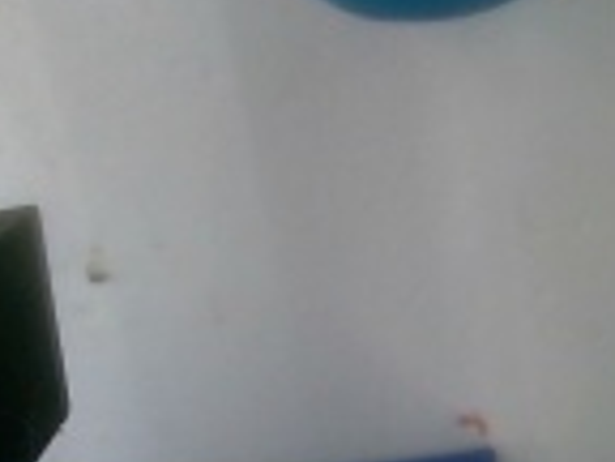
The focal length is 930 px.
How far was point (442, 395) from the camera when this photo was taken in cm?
31.5

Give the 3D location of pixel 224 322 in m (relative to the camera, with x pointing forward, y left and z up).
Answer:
(0.318, 0.027, -0.031)

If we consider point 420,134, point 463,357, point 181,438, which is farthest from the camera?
point 181,438

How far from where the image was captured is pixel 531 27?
10.54 inches

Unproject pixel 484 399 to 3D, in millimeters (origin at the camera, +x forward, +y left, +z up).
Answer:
(313, -61, -58)

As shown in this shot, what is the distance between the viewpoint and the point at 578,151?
0.278 metres

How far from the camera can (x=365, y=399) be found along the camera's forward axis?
32.0 cm

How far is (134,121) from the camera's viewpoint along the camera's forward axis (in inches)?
11.72

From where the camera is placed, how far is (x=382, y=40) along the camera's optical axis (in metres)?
0.276

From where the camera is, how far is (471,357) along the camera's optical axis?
308 mm

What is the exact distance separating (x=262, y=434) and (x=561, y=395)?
10.5 cm

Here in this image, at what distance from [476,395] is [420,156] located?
8.6 centimetres

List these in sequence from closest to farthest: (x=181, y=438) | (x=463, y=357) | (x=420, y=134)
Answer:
(x=420, y=134) < (x=463, y=357) < (x=181, y=438)

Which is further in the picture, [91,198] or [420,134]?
[91,198]

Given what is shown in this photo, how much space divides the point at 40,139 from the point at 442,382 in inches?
6.02

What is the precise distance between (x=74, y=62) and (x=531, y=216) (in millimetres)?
150

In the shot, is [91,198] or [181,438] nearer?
[91,198]

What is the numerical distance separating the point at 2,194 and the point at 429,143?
14.0cm

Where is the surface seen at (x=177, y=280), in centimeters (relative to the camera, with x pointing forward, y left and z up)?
(31.5, 4.2, -1.6)

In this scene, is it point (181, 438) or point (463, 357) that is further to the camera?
point (181, 438)

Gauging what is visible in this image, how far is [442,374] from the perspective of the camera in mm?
312

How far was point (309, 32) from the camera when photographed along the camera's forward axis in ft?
0.916

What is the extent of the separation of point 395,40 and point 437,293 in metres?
0.083
